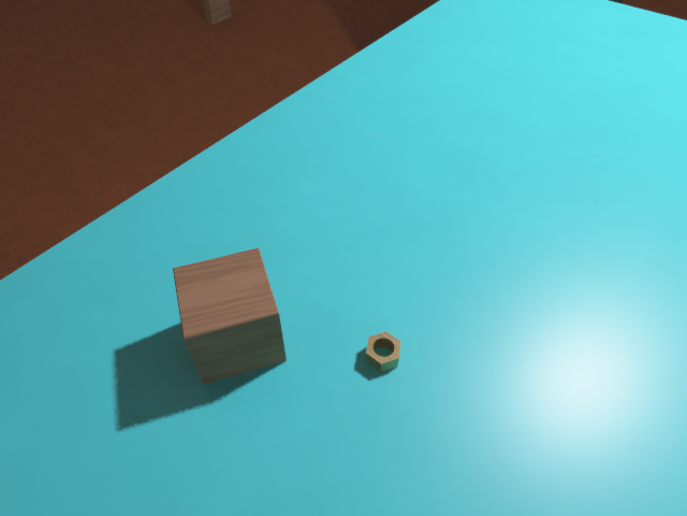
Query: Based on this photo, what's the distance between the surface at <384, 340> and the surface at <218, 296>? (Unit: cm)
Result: 10.1
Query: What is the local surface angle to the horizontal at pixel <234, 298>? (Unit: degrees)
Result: 0
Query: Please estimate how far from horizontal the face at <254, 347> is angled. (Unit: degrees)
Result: 90
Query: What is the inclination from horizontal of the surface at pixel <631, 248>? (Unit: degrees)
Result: 0
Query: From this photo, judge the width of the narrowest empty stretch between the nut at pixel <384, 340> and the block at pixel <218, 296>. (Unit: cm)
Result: 4.7
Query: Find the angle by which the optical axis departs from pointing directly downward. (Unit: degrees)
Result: 41
